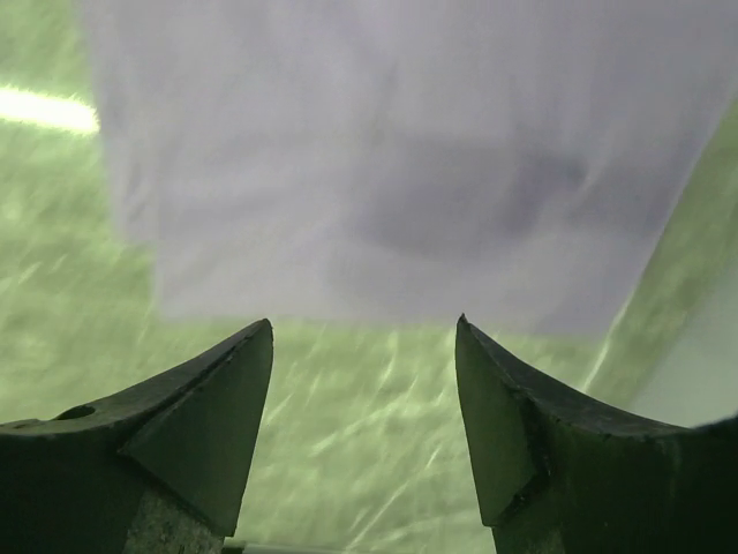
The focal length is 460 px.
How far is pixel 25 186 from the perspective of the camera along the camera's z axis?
20.1 cm

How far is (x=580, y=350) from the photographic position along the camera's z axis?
261mm

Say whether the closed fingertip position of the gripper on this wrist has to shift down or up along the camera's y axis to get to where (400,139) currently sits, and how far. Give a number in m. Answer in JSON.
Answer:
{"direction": "up", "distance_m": 0.076}

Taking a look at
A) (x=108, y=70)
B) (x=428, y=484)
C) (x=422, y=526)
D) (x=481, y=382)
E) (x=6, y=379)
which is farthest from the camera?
(x=422, y=526)

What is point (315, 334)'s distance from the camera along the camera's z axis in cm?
25.2

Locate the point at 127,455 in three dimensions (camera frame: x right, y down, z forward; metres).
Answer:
(-0.036, 0.026, 0.065)

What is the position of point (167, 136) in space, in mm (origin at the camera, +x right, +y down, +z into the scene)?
(-89, -58, 190)

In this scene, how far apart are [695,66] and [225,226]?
0.209m

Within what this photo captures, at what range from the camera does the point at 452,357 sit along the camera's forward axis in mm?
263

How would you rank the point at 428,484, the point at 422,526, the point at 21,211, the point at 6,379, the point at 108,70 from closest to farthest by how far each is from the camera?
the point at 108,70, the point at 21,211, the point at 6,379, the point at 428,484, the point at 422,526

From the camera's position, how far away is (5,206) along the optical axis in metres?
0.207

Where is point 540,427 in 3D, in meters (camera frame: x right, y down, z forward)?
(0.025, 0.024, 0.070)

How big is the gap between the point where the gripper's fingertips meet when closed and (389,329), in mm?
103

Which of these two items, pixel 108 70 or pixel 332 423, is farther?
pixel 332 423

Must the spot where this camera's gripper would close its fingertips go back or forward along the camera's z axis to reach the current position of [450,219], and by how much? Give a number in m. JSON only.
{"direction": "forward", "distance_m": 0.064}

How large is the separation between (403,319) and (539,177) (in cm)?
10.0

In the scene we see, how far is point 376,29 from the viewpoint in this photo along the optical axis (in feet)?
0.552

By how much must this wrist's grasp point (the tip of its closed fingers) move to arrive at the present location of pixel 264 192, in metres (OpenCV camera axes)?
(-0.046, -0.056, 0.055)

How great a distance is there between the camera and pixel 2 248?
0.718 ft

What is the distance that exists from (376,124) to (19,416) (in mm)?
294

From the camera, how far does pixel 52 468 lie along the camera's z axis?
51 millimetres

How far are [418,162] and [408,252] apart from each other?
4.6 cm

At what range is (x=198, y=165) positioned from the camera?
197mm

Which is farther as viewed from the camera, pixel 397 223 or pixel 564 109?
pixel 397 223

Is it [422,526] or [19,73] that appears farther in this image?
[422,526]

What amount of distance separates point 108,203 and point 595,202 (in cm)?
22.4

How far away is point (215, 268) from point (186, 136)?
0.066 m
